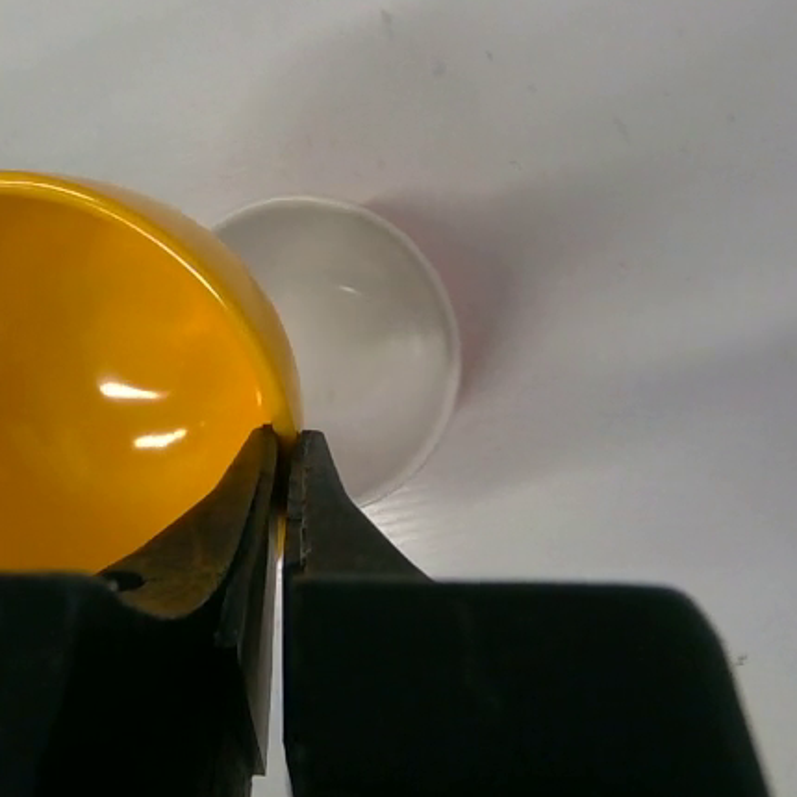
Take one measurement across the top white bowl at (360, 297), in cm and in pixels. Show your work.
Physical size ~ 11.8 cm
Opposite edges: (300, 198), (424, 461)
Apparent size = sqrt((424 - 300)**2 + (461 - 198)**2) = 291 px
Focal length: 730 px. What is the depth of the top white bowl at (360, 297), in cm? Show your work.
Depth = focal length * physical size / apparent size = 730 * 11.8 / 291 = 29.6 cm
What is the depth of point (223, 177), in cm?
32.1
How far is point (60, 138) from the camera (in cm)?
34.0
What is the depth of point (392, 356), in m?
0.309
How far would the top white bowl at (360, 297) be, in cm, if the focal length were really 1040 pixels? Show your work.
Depth = focal length * physical size / apparent size = 1040 * 11.8 / 291 = 42.2 cm
